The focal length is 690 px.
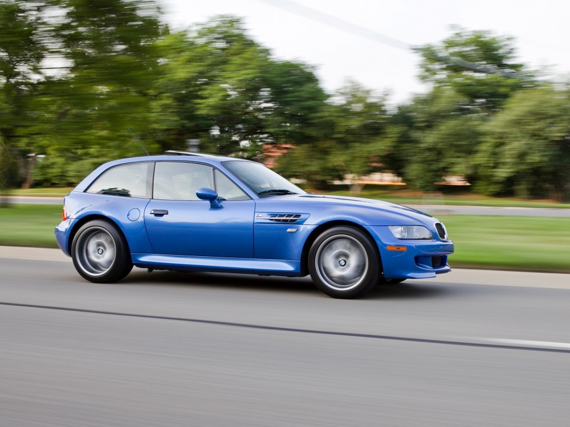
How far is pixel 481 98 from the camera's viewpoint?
1763 inches

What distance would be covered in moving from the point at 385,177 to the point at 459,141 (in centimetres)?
566

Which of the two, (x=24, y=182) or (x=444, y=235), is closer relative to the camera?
(x=444, y=235)

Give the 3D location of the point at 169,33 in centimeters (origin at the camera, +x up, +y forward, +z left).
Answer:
(573, 2197, 370)

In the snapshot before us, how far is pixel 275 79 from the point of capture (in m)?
39.3

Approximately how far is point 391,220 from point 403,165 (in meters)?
36.8

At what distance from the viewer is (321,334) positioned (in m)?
5.42

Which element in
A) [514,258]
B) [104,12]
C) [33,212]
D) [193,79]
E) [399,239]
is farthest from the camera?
[193,79]

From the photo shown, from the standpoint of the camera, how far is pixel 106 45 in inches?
750

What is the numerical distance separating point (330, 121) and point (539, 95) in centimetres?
1169

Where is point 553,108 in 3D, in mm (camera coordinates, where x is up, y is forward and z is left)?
(5652, 37031, -14443)

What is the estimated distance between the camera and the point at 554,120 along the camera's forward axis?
123ft

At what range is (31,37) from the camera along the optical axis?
19125 millimetres

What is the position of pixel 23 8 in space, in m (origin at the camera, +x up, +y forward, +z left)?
(5.59, 18.80, 7.14)

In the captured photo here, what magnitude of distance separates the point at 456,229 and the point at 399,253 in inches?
368

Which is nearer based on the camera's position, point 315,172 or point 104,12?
point 104,12

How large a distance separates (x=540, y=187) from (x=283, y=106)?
1564 centimetres

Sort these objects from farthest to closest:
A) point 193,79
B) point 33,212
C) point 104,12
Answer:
1. point 193,79
2. point 33,212
3. point 104,12

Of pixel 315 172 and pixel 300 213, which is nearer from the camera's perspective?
pixel 300 213

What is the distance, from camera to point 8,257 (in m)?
10.4

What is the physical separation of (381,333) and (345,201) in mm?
2124

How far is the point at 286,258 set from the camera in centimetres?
712

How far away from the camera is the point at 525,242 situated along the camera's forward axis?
41.5ft
